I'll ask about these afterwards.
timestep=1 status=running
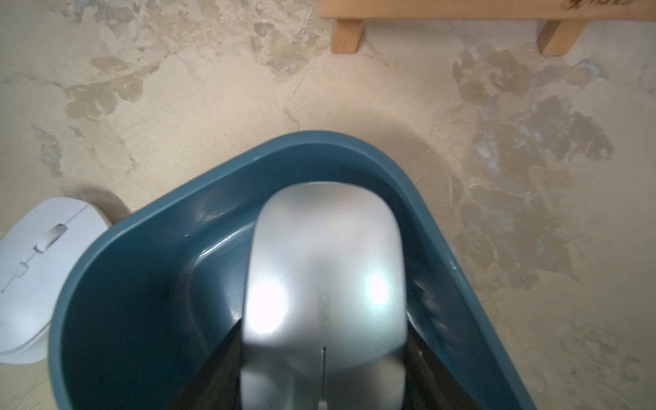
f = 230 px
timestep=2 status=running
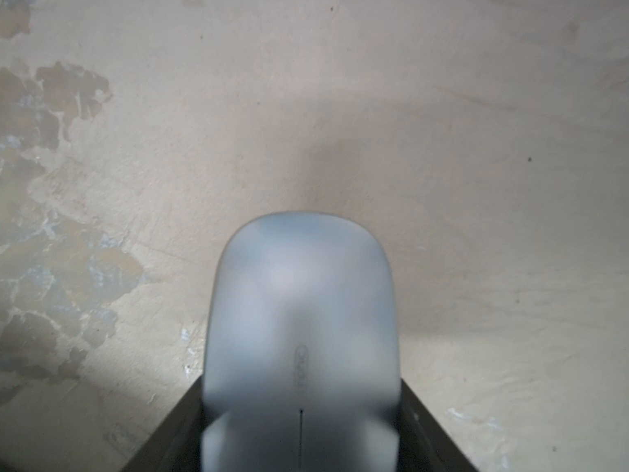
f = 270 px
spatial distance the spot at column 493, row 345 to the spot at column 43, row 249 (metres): 0.224
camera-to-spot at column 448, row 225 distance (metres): 0.134
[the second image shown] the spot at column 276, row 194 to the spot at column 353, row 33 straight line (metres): 0.080
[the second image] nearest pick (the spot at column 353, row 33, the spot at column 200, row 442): spot at column 200, row 442
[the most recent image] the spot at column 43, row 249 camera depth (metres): 0.130
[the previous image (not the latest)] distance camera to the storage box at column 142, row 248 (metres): 0.114
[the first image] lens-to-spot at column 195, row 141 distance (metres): 0.169
